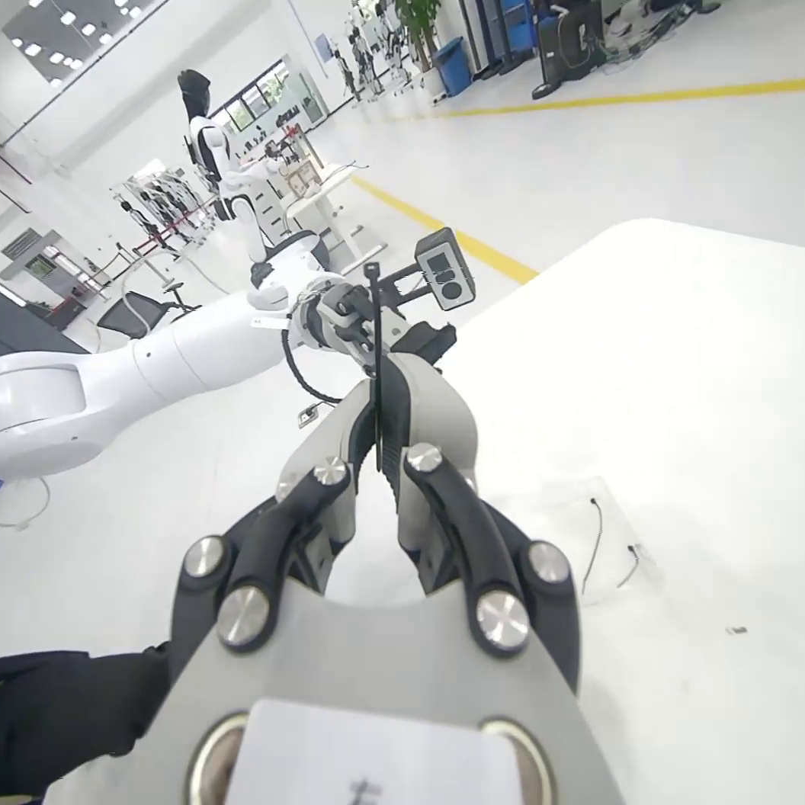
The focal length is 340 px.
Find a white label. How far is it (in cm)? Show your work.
Pixel: (376, 755)
Endpoints: (238, 752), (517, 752)
Apparent size = 517 - 238 = 279 px
True size ~ 3.6 cm
Depth = focal length * true size / apparent size = 340 * 3.6 / 279 = 4.4 cm
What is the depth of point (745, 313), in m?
0.391
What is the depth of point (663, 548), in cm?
29.6
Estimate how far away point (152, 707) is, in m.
0.657
